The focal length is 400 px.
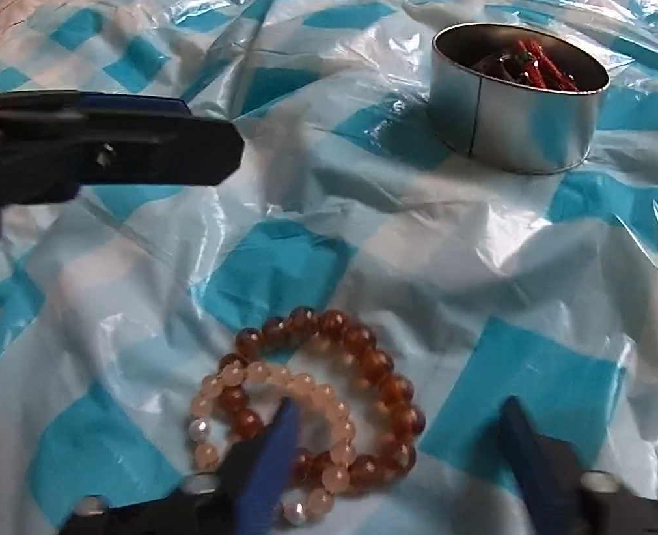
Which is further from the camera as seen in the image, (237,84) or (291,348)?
(237,84)

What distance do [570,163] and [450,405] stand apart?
14.2 cm

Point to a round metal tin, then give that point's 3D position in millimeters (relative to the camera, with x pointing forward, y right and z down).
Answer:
(519, 99), at (154, 81, -78)

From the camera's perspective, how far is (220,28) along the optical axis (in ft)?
1.193

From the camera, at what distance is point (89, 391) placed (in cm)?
13.4

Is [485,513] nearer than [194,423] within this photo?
Yes

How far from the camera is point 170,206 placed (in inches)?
7.55

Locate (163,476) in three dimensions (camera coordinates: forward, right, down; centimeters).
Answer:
(11.8, -6.1, 6.9)

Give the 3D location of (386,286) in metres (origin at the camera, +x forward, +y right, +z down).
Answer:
(0.147, 0.021, 0.007)

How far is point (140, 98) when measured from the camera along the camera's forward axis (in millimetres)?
152

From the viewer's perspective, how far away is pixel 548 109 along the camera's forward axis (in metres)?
0.152

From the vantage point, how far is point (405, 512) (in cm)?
10.2

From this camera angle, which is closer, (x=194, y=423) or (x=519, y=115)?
(x=194, y=423)

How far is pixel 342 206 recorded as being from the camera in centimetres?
17.1

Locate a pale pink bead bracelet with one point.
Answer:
(237, 384)

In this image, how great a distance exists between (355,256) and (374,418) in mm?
63

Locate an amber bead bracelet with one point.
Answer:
(379,379)

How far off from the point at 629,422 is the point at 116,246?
0.714 ft

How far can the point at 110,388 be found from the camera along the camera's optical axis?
13.6 cm

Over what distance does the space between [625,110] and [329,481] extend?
264 mm
